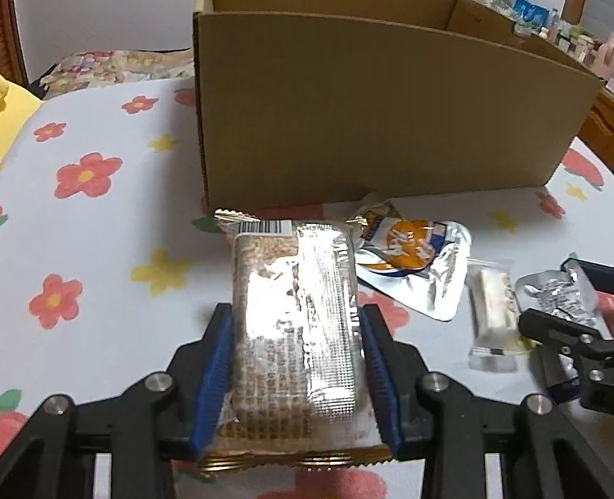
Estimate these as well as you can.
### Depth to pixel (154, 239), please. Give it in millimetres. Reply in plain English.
Looking through the camera, pixel (154, 239) is about 199mm away.

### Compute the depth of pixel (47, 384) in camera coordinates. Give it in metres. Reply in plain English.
Pixel (47, 384) sits 0.132m from the camera.

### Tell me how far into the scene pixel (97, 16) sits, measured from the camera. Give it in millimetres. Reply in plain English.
From where the picture was taken, pixel (97, 16) is about 1403mm away.

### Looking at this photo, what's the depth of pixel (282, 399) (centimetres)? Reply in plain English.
Pixel (282, 399) appears at a camera distance of 10.0cm.

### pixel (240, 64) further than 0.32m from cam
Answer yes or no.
No.

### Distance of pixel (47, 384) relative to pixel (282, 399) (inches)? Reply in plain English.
The direct distance between pixel (282, 399) and pixel (47, 384) works out to 4.9in.

